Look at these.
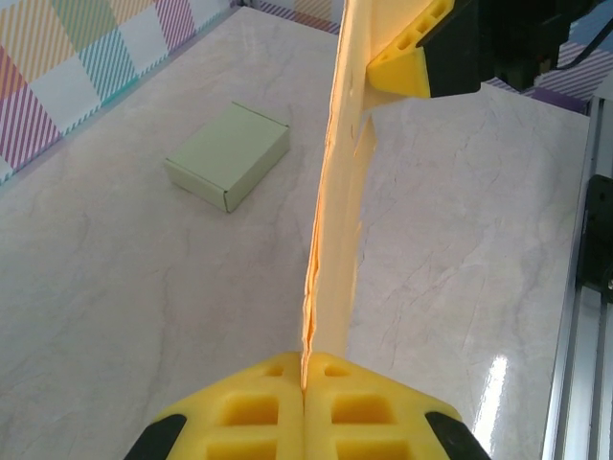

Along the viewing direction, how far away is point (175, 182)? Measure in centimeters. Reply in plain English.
51.7 cm from the camera.
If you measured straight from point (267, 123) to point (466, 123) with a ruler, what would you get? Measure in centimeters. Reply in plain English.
About 33.2 cm.
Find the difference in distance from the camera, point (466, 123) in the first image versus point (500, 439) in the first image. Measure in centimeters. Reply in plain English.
By about 25.5 cm.
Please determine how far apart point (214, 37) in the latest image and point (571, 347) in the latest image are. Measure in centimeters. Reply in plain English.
Around 76.3 cm, point to point.
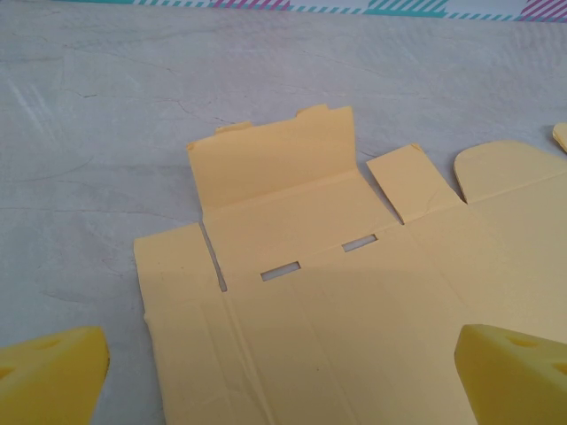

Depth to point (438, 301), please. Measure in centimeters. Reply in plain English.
16.5 cm from the camera.
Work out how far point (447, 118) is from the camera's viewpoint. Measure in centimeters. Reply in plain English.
The depth is 25.3 cm.
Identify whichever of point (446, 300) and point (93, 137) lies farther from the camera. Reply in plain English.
Probably point (93, 137).
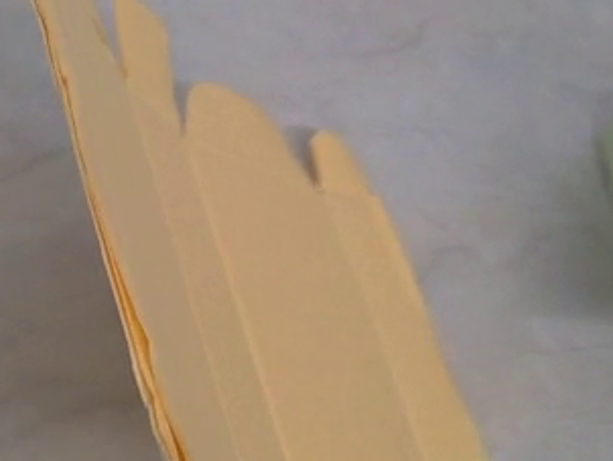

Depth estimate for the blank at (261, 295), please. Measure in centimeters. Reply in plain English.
Around 33.6 cm.
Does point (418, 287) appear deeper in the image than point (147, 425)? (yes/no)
yes
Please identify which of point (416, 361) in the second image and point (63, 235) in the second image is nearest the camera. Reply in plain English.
Should be point (416, 361) in the second image.
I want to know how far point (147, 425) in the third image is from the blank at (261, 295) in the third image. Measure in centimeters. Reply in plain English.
My estimate is 7.3 cm.
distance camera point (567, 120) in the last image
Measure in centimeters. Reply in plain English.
Point (567, 120) in the last image sits about 49.3 cm away.
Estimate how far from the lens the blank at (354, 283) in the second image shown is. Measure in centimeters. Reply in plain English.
The blank at (354, 283) in the second image shown sits about 16.8 cm away.
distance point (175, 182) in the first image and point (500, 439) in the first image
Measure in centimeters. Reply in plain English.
That's roughly 48.1 cm.
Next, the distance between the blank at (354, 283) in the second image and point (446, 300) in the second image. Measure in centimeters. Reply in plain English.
My estimate is 4.4 cm.
